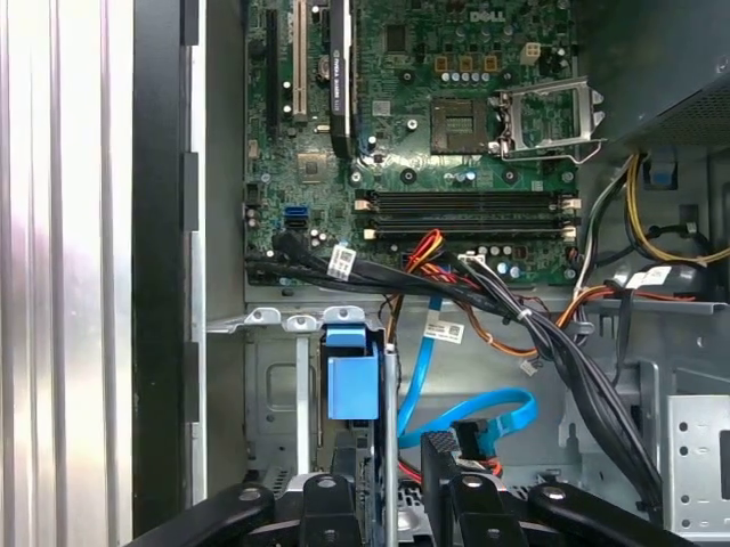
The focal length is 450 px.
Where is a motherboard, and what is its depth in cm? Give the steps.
Pixel: (379, 114)
Edges: (245, 142), (560, 142)
Size in pixels = 560 - 245 = 315 px
Real size: about 22.5 cm
Distance from the camera = focal length * real size / size in pixels = 450 * 22.5 / 315 = 32.1 cm
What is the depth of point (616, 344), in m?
0.26
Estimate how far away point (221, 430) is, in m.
0.27
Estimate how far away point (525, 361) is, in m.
0.34
